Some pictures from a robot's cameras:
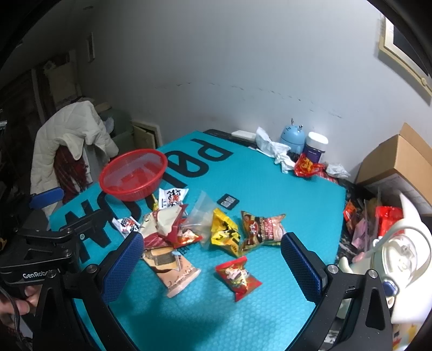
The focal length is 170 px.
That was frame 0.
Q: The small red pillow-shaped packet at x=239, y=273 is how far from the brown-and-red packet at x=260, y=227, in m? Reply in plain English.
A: Looks like 0.085 m.
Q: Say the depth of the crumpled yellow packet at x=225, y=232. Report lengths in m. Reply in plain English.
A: Somewhere near 0.241 m.
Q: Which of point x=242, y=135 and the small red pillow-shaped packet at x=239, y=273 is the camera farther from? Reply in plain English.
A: My answer is point x=242, y=135.
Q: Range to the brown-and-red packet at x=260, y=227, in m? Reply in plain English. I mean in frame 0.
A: 0.257 m, roughly.
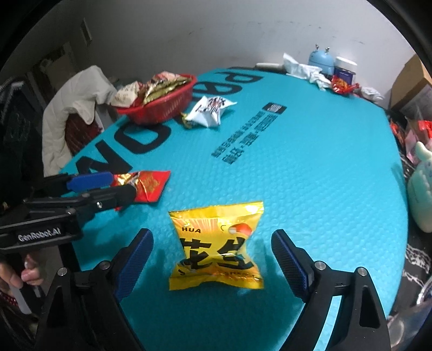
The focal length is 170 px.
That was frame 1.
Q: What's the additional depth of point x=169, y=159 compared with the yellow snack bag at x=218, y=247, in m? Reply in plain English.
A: By about 0.119 m.
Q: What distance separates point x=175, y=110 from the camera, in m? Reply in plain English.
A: Its depth is about 0.285 m.
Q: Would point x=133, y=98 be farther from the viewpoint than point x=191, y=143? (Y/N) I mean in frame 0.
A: Y
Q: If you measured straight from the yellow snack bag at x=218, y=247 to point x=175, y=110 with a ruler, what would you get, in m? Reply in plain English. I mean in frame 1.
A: Best guess: 0.264 m.
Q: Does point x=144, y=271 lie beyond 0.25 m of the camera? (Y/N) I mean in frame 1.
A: N
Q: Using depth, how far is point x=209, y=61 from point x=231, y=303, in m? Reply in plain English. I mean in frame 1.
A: Somewhere around 0.821 m.
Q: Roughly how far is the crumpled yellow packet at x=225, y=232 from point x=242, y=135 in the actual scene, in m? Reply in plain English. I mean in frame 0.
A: I'd say 0.423 m.
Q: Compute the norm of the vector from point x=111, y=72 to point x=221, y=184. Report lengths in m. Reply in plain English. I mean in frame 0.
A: It's about 1.525 m.
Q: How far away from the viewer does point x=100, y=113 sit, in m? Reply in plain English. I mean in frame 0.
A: Depth: 1.210 m.
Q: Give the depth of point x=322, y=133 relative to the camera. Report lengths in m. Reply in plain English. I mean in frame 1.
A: The depth is 0.205 m.
